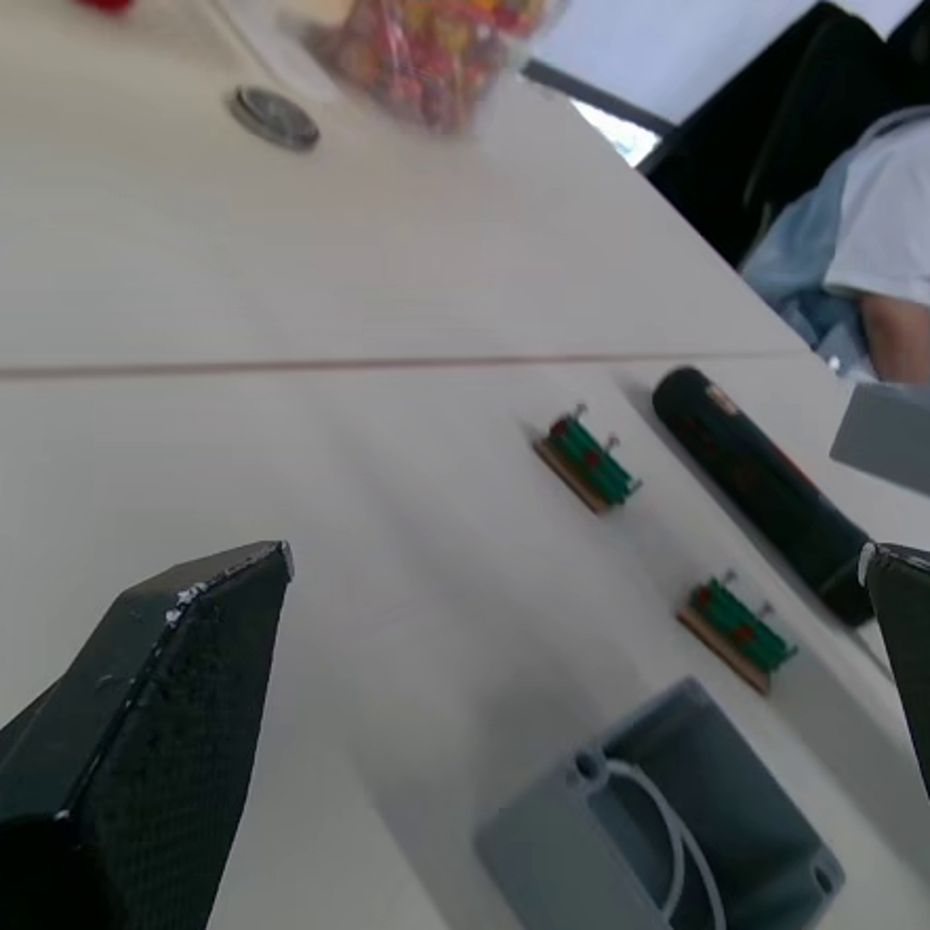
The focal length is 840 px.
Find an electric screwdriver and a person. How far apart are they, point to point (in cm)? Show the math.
Electric screwdriver: pixel (762, 491), depth ≈ 42.6 cm
Person: pixel (920, 200), depth ≈ 102.8 cm
Gap in the image plane ≈ 53.2 cm
Depth gap = 102.8 - 42.6 = 60.2 cm
Total distance = √(gap in the image plane² + depth gap²) = √(53.2² + 60.2²) = 80.3 cm
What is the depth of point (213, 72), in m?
0.457
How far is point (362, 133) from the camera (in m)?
0.516
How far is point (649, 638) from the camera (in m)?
0.327
